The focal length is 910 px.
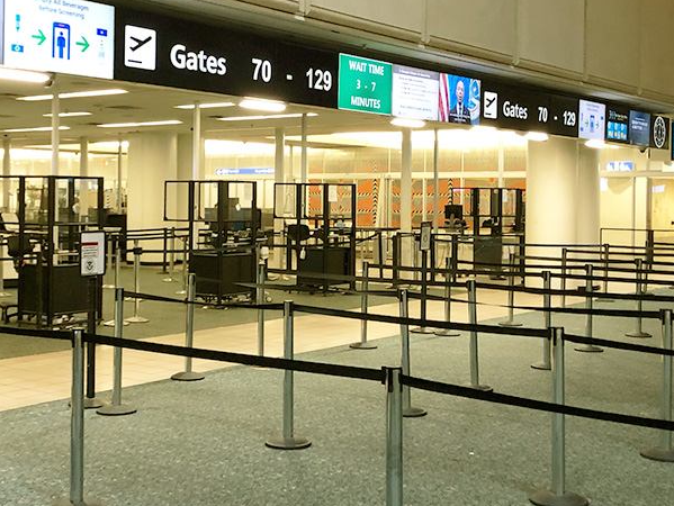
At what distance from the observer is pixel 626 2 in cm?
1380

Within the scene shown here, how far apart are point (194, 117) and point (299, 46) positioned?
8.55 meters

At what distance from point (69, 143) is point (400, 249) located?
1355cm

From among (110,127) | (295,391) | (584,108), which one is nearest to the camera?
(295,391)

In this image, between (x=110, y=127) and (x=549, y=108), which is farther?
(x=110, y=127)

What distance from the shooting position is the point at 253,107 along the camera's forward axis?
16.1m

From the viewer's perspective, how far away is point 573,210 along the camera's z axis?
1671 centimetres

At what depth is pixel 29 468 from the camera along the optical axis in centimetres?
557

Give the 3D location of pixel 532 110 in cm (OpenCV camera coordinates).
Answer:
(265, -194, 1233)

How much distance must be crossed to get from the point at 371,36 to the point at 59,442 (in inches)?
198

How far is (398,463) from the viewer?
3827 mm

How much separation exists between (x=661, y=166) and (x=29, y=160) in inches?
827

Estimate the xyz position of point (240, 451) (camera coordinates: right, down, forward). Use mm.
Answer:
(-644, 1307, 6051)

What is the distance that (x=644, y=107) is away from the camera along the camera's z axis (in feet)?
51.4

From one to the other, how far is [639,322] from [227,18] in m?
7.56

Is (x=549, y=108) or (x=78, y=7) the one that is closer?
(x=78, y=7)

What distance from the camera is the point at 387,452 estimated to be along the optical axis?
3762 mm

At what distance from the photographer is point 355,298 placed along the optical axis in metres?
15.8

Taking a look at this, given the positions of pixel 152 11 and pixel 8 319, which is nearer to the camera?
pixel 152 11

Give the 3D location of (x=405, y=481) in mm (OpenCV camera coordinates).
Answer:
(399, 1342, 5452)

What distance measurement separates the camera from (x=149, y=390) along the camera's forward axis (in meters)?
7.98

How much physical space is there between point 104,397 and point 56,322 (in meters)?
4.44

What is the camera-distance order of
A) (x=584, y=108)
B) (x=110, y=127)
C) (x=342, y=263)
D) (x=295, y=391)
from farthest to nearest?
(x=110, y=127), (x=342, y=263), (x=584, y=108), (x=295, y=391)
